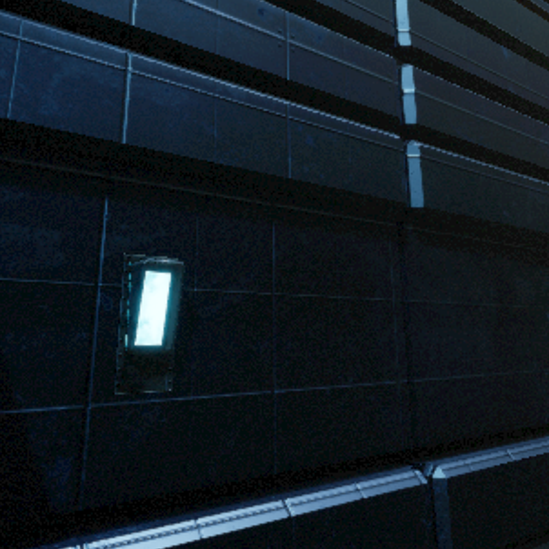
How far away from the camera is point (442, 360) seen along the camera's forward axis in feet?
20.6

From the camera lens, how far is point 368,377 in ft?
18.2

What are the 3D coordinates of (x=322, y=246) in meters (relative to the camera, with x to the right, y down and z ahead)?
(0.44, -0.29, 5.34)

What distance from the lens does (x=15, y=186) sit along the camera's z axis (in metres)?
3.69

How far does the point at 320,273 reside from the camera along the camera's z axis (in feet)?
17.4

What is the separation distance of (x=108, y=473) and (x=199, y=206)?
1.88m

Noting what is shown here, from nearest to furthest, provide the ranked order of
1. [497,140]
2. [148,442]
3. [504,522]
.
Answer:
[148,442] < [504,522] < [497,140]

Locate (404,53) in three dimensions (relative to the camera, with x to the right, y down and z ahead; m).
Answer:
(1.48, -2.51, 6.24)

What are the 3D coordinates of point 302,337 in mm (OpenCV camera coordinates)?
(237, 480, 5102)

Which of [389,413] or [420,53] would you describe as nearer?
[389,413]

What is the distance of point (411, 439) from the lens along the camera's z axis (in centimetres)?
584

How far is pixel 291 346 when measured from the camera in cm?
502

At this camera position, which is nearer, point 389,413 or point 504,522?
point 389,413

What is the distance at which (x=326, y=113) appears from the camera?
17.4 feet

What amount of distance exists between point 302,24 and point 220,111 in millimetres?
1428

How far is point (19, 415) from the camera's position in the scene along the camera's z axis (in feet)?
12.0

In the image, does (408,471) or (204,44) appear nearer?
(204,44)

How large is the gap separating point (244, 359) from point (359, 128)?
7.96 feet

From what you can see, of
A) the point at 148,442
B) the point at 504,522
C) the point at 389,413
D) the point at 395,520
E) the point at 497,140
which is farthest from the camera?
the point at 497,140

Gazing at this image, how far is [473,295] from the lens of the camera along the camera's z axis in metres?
6.75

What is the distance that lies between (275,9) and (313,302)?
2.65 m

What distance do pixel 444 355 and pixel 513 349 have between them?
1349 millimetres

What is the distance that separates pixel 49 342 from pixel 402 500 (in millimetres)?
3260
